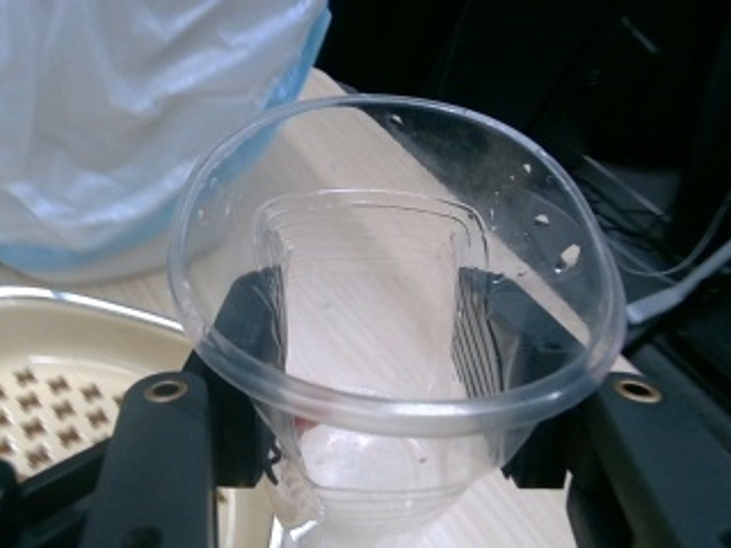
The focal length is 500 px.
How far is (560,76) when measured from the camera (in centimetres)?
154.4

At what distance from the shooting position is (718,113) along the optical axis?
178.4 centimetres

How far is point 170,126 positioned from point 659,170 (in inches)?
87.23

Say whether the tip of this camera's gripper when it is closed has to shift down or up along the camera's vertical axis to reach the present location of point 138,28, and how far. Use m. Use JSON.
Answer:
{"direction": "up", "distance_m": 0.118}

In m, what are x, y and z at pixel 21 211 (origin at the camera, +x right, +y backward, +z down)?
(-0.181, -0.246, -0.033)

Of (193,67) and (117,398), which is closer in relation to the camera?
(117,398)

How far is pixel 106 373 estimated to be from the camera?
0.189 metres

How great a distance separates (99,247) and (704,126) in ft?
6.950

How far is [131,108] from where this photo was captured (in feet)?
0.774

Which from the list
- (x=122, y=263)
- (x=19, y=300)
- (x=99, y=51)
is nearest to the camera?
(x=19, y=300)

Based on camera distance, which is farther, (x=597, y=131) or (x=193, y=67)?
(x=597, y=131)

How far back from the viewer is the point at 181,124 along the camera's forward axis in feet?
0.851

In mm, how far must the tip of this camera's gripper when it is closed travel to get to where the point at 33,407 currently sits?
142

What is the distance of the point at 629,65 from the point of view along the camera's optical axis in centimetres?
162.6

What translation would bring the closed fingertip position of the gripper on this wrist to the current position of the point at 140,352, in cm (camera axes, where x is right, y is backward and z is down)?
(-8.9, -7.8, 2.5)

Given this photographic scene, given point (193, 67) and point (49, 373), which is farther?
point (193, 67)

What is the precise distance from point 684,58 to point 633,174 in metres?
0.498

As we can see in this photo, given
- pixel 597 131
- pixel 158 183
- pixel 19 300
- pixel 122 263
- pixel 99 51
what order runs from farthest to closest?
pixel 597 131 → pixel 122 263 → pixel 158 183 → pixel 99 51 → pixel 19 300

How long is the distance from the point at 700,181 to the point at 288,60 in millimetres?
2045

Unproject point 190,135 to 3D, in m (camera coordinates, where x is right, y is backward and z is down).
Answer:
(-0.097, -0.267, -0.077)

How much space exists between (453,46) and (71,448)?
171.3 centimetres

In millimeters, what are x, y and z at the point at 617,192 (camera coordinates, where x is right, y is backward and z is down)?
(1046, -2150, -339)

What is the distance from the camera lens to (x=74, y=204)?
0.258 m

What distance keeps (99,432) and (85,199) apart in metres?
0.144

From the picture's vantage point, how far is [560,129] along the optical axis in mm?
1752

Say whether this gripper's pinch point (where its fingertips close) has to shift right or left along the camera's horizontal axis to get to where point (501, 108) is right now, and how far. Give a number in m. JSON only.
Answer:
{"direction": "right", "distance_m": 0.445}

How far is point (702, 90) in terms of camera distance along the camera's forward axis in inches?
71.16
